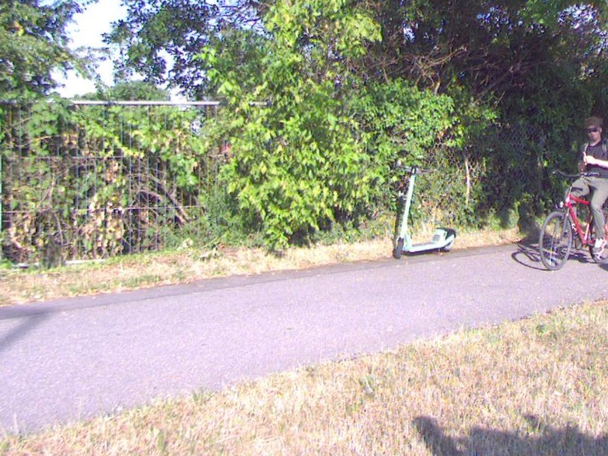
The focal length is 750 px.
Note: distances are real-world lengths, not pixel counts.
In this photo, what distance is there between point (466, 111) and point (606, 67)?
13.8 ft

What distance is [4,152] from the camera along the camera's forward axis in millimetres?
9856

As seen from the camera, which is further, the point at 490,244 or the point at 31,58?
the point at 490,244

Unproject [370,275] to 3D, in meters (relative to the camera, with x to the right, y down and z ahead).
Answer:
(0.74, 0.49, 8.18)

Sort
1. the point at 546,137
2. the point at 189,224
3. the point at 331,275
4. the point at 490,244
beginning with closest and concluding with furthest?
the point at 331,275 < the point at 189,224 < the point at 490,244 < the point at 546,137

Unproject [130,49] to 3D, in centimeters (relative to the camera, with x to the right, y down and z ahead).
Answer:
(-247, -247, 1096)

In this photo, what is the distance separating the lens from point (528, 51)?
12.9 metres

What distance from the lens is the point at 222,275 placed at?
26.3ft

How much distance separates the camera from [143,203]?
1120cm

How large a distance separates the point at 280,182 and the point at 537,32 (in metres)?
7.15

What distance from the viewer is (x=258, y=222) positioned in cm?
922

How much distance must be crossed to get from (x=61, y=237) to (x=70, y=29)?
2.78m

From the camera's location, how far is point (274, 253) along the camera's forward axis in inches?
350

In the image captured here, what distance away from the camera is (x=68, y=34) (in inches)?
361

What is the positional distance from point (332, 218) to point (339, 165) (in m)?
1.09

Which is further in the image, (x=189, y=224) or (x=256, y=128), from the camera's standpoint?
(x=189, y=224)

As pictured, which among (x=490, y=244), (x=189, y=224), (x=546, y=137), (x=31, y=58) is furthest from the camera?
(x=546, y=137)

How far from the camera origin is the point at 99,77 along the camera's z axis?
864cm

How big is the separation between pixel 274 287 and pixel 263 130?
2475 millimetres

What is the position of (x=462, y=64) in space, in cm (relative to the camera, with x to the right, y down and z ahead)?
(272, -269, 1256)

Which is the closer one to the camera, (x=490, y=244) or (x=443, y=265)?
(x=443, y=265)

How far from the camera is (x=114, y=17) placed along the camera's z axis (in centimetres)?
1199

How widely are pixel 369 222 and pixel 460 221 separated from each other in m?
2.04
